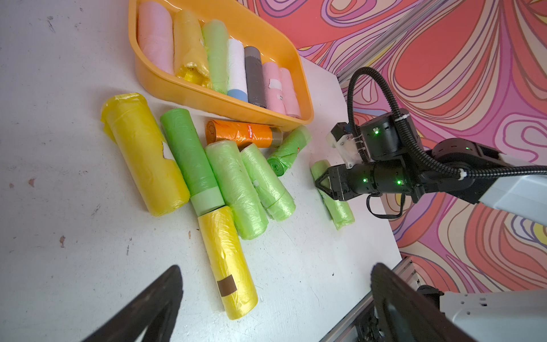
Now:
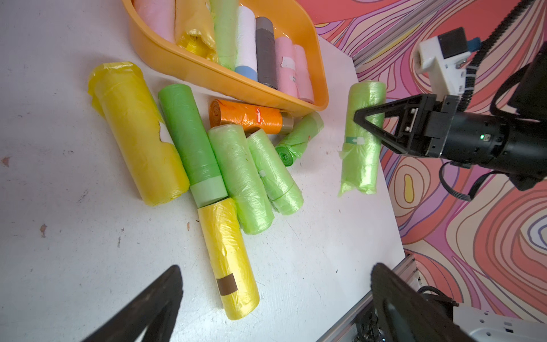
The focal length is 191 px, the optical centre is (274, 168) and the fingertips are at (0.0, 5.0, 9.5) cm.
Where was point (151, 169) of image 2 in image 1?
[156, 183]
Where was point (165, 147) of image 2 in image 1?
[168, 163]
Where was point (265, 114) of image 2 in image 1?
[256, 130]
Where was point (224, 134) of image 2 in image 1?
[219, 150]
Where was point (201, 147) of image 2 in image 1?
[200, 162]
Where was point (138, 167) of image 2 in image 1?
[144, 182]
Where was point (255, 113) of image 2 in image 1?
[247, 129]
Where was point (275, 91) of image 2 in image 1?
[264, 110]
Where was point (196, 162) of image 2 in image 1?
[195, 175]
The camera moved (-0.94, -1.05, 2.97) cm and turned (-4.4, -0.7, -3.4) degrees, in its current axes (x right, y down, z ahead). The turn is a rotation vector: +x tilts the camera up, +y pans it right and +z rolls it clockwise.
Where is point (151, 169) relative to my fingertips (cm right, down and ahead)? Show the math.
In image 1: (156, 183)
Lens distortion: small
With the camera's turn undone = (156, 183) rotated by (4.4, 0.7, 3.4) degrees = (159, 161)
Disparity in x = 159 - 151 = 8 px, too small to triangulate
Depth by eye ≈ 19.8 cm
Right of the camera = (x - centre x) × depth / focal length = (151 - 274) × 19.8 / 191 = -12.8 cm
Down from the camera = (y - centre y) × depth / focal length = (169 - 168) × 19.8 / 191 = 0.1 cm
Offset = (right, down, depth) - fingertips = (-12.8, 0.1, 19.8) - (0.0, 5.0, 9.5) = (-12.8, -4.9, 10.3) cm
Between the fingers? no
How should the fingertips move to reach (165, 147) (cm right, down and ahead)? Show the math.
In image 1: (168, 163)
Lens distortion: small
With the camera's turn undone = (168, 163) rotated by (4.4, 0.7, 3.4) degrees = (171, 142)
Disparity in x = 171 - 165 = 6 px, too small to triangulate
Depth by eye ≈ 20.9 cm
Right of the camera ≈ -11.9 cm
Down from the camera ≈ -2.1 cm
Offset = (right, down, depth) - fingertips = (-11.9, -2.1, 20.9) - (0.0, 5.0, 9.5) = (-11.9, -7.1, 11.4) cm
Between the fingers? no
